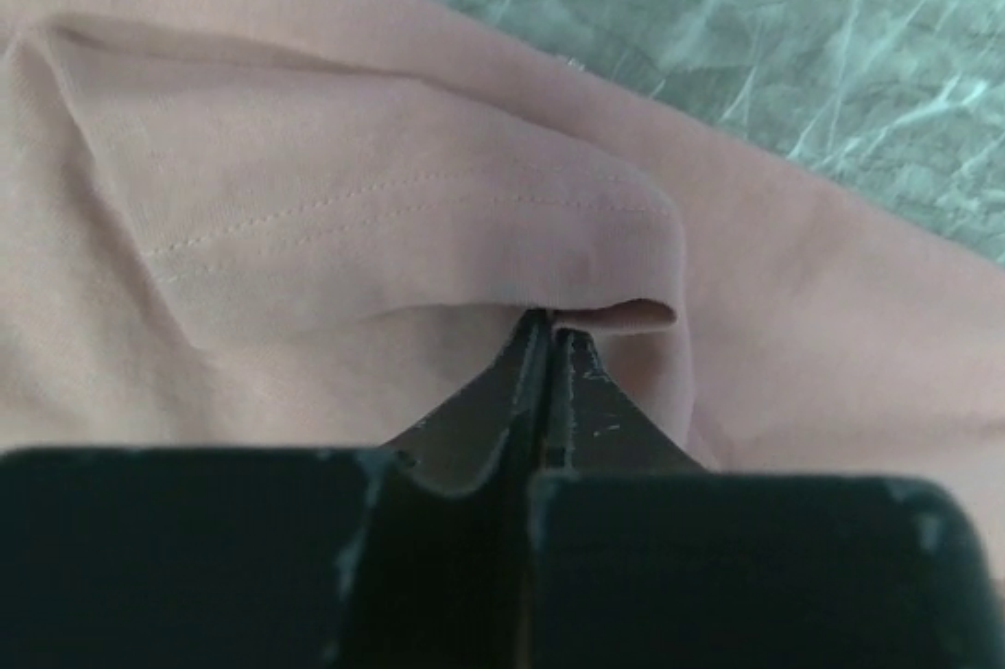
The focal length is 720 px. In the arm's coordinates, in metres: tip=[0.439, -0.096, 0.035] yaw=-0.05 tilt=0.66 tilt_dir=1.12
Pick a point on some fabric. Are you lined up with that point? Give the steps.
Fabric: pixel (297, 188)
Where the gripper would land if lowered straight down: (540, 300)
Offset right in the picture ≈ -0.048 m
Offset up in the picture ≈ 0.032 m
Picture right, in the arm's axes = (cos(yaw), sin(yaw)) = (cos(-0.05), sin(-0.05)) = (0.999, -0.050)
Picture up, in the arm's axes = (-sin(yaw), cos(yaw)) = (0.050, 0.999)
Move = offset right × picture right + offset up × picture up = -0.048 × (0.999, -0.050) + 0.032 × (0.050, 0.999) = (-0.046, 0.034) m
Target = tip + move = (0.439, -0.096) + (-0.046, 0.034) = (0.393, -0.062) m
Distance to move = √((-0.046)² + 0.034²) = 0.057 m
Lined up (within 0.02 m)? 0.057 ≥ 0.02, so no
